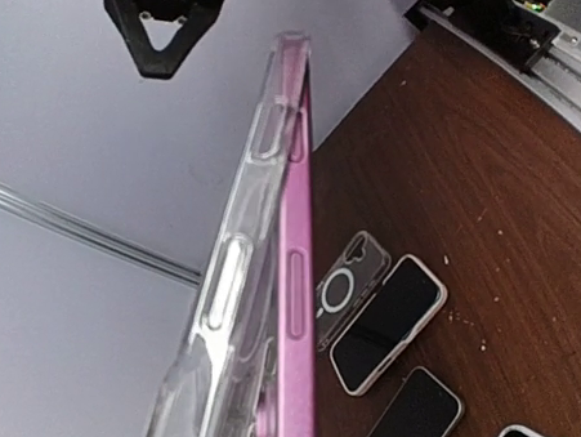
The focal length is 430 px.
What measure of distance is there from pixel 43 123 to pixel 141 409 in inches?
21.64

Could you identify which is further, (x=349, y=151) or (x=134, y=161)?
(x=134, y=161)

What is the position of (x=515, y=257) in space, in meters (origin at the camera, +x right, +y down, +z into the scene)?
(0.199, 0.031, 0.347)

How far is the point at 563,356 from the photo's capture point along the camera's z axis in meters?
0.27

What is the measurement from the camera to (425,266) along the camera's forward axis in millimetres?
432

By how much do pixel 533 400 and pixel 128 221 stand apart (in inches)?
32.08

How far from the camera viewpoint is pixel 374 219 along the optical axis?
53.5 cm

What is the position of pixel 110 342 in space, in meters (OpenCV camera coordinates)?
(-0.334, 0.225, 0.731)

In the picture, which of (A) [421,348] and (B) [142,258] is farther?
(B) [142,258]

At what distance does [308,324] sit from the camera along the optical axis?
0.244 feet

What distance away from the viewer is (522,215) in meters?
0.36

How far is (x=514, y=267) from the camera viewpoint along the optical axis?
34.4 cm

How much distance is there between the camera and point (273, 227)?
8.4 centimetres

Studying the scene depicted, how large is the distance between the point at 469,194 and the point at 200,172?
538 millimetres

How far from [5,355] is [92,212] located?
361 millimetres

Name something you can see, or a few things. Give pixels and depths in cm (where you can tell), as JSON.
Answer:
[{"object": "clear phone case", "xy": [223, 304]}, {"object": "pink phone", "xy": [296, 317], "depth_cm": 7.5}, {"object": "empty clear case", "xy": [344, 291]}]

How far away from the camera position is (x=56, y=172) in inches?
30.55

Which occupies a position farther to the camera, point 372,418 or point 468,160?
point 468,160
